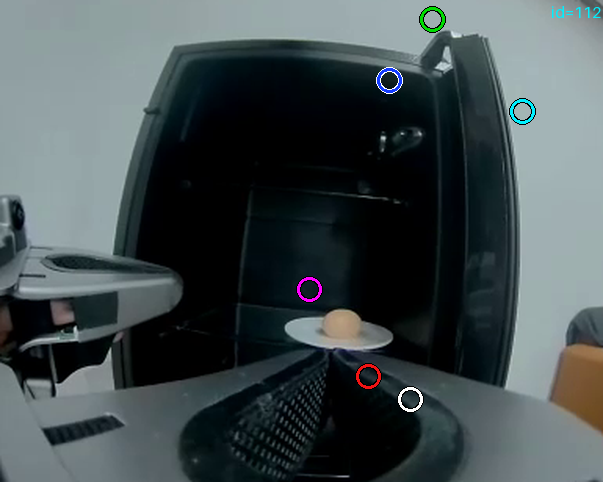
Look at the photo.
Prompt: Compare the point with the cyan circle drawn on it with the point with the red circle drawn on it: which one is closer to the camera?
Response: the point with the red circle drawn on it

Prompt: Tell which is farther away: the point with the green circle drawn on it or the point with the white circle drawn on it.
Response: the point with the green circle drawn on it

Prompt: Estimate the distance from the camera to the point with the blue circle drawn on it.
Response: 253 mm

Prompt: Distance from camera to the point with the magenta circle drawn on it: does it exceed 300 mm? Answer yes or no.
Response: yes

